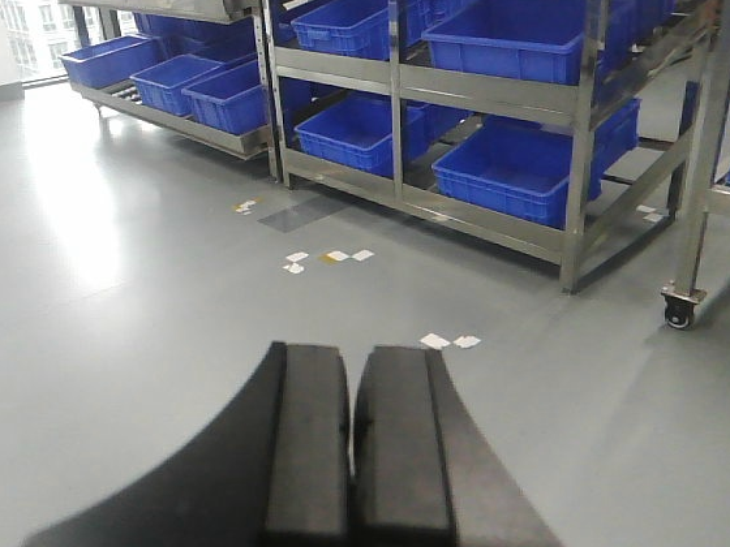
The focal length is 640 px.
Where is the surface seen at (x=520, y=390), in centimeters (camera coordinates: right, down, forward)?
(34.6, 25.9, 147.7)

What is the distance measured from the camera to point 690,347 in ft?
5.21

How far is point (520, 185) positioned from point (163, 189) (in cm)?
145.6

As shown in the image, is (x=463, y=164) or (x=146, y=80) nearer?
(x=463, y=164)

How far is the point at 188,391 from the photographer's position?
1525mm

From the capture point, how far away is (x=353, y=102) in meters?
2.48

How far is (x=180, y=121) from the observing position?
2.84 meters

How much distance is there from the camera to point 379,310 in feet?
5.87

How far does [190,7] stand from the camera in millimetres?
2477

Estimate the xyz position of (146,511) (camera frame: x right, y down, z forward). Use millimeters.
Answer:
(-24, 26, 71)

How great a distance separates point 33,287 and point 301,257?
84.1 centimetres

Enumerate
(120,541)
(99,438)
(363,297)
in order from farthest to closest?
(363,297) > (99,438) > (120,541)

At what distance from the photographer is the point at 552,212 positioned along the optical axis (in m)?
1.79

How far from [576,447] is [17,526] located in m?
1.07

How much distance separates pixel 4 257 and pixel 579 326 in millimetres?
1854

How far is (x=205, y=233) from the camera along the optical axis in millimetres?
2272

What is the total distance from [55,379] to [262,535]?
1712 millimetres

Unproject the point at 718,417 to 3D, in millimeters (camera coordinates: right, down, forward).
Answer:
(722, 293, 1384)

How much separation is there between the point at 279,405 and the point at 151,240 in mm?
2270

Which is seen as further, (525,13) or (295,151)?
(295,151)

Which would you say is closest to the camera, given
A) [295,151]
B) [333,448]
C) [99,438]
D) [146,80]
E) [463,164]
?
[333,448]

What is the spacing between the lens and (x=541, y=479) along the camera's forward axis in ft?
4.12
